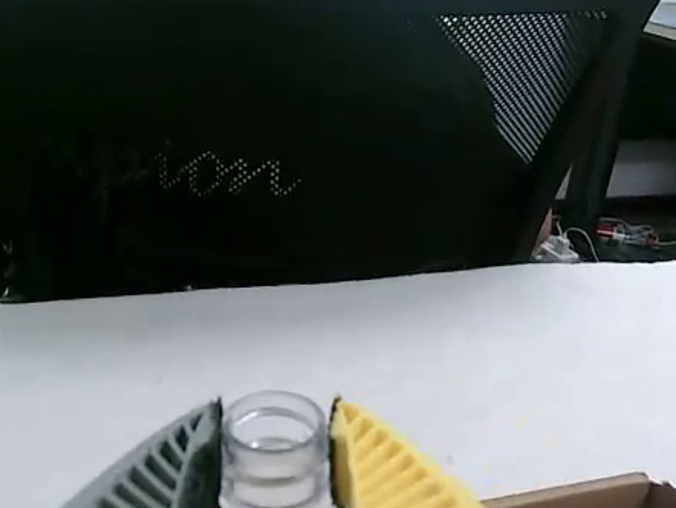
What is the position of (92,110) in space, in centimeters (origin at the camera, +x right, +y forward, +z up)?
(-16.9, 47.0, 9.8)

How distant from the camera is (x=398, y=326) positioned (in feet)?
1.219

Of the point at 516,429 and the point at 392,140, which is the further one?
the point at 392,140

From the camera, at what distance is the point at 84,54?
432 millimetres

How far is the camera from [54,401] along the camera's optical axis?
0.292m

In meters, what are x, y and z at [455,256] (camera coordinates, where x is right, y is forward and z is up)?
(0.106, 0.636, -0.002)

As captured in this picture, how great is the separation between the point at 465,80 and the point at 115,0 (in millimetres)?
243

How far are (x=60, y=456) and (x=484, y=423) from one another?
178 millimetres

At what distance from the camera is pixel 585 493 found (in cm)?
20.3

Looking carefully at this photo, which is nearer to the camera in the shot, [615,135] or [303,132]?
[303,132]

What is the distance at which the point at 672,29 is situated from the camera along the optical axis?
77.66 inches

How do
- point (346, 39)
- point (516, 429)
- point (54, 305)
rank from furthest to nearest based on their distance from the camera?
point (346, 39) > point (54, 305) > point (516, 429)

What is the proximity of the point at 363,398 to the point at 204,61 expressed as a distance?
0.814 feet

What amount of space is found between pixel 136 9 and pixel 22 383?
9.04 inches

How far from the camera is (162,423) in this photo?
286 mm

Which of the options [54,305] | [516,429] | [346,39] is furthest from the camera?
[346,39]

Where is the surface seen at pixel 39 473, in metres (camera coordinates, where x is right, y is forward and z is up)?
(-0.113, 0.253, -0.083)

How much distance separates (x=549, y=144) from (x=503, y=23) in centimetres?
14.5

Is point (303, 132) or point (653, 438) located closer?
point (653, 438)

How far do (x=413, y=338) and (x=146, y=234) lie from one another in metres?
0.281

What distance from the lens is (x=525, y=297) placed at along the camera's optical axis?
0.412 meters

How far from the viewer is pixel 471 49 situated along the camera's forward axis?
1.584 feet

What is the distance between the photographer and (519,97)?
0.532 m
